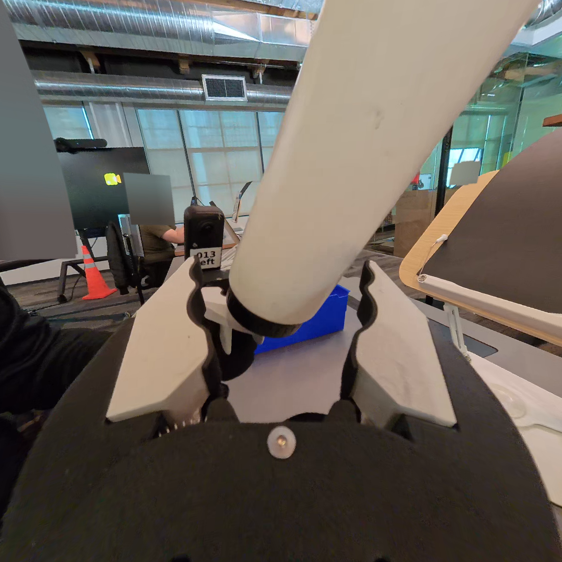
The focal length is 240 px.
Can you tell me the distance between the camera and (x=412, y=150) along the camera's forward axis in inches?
3.76

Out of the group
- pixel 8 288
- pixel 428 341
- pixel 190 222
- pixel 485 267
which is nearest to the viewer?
pixel 428 341

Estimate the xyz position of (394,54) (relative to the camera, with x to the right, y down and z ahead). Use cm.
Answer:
(3.6, -7.3, 7.6)

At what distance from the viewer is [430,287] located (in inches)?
13.56

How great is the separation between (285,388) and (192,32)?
11.937 ft

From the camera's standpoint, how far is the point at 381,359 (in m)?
0.072

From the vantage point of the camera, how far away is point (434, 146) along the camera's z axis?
0.330ft

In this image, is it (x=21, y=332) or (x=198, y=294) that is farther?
(x=21, y=332)

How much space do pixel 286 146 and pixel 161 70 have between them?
17.998 ft

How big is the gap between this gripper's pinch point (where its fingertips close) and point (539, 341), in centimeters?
215.1

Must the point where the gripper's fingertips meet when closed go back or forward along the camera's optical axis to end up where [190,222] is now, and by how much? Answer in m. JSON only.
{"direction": "forward", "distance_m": 0.112}

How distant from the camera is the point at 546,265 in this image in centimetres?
26.3

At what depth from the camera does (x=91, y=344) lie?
36.4 cm

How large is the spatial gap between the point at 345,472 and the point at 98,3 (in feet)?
12.438

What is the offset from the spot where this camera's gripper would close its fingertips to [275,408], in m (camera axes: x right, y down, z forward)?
(-0.009, 0.217, 0.223)

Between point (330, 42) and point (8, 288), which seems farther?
point (8, 288)

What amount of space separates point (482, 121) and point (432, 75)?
6.083m

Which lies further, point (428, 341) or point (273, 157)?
point (273, 157)

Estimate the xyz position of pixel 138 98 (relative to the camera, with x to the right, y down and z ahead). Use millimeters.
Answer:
(-2221, -2839, 3662)

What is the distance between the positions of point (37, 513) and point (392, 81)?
142mm

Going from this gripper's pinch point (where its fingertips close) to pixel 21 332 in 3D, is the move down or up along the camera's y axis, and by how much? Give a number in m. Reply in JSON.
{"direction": "down", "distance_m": 0.086}

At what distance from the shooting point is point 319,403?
376 mm

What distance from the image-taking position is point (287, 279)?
131mm

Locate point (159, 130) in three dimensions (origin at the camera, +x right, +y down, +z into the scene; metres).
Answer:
(-2.294, -2.822, 4.436)

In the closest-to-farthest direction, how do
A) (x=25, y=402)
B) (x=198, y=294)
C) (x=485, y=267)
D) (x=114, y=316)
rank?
(x=198, y=294)
(x=485, y=267)
(x=25, y=402)
(x=114, y=316)

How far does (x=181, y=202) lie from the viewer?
4.837 m

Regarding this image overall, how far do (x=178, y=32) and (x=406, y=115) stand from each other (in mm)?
3678
